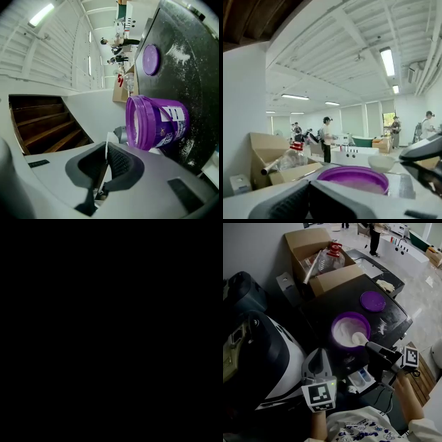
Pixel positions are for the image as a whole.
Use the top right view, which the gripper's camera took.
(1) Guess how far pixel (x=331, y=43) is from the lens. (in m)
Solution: 1.873 metres
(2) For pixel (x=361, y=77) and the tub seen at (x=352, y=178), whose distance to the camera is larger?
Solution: pixel (x=361, y=77)
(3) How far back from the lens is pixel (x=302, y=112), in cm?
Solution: 574.6 centimetres
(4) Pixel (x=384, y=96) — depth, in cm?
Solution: 513.4 centimetres
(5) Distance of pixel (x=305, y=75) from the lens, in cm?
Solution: 287.1 centimetres
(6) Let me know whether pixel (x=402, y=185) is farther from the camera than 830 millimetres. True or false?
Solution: false
